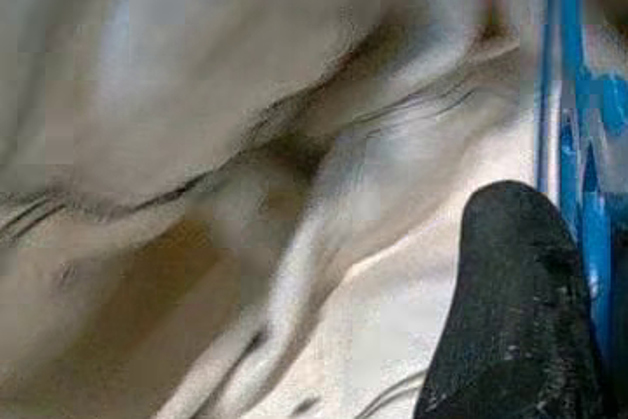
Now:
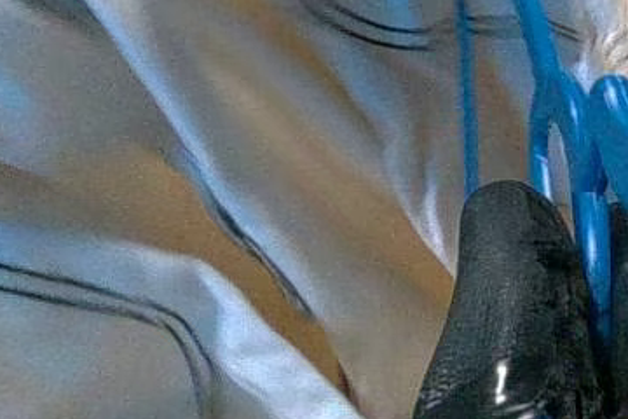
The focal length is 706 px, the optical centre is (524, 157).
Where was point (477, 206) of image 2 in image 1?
on the gripper
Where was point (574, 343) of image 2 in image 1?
on the gripper
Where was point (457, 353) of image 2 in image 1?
on the gripper
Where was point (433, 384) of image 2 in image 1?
on the gripper
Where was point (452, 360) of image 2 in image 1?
on the gripper
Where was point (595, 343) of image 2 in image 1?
on the gripper
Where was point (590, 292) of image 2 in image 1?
on the gripper
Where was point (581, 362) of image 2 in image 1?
on the gripper
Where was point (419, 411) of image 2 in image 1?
on the gripper
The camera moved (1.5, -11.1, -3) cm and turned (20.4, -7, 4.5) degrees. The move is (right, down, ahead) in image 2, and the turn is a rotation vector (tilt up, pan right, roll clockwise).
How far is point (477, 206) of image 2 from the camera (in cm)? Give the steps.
Same point in image 1: it moves with the camera, so can't triangulate
Depth by eye ~ 8.6 cm
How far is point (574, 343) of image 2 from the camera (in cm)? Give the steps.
Same point in image 1: it moves with the camera, so can't triangulate
Depth by eye ~ 6.4 cm
